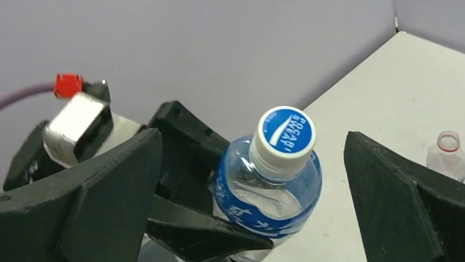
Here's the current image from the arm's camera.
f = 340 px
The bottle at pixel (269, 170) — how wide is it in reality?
6.4 cm, roughly.
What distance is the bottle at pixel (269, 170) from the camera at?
The depth is 18.0 cm.
